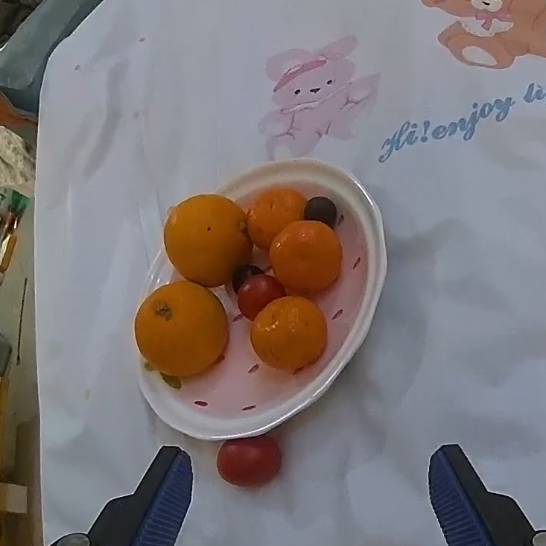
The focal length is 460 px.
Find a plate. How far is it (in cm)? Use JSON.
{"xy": [209, 416], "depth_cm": 27.4}
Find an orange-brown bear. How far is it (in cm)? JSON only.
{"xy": [500, 17], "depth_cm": 26.1}
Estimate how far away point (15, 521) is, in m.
1.282
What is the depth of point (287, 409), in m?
0.238
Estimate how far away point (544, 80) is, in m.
0.231
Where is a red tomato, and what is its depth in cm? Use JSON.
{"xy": [248, 462], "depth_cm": 24.5}
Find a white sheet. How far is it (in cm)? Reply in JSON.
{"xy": [477, 304], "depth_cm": 21.7}
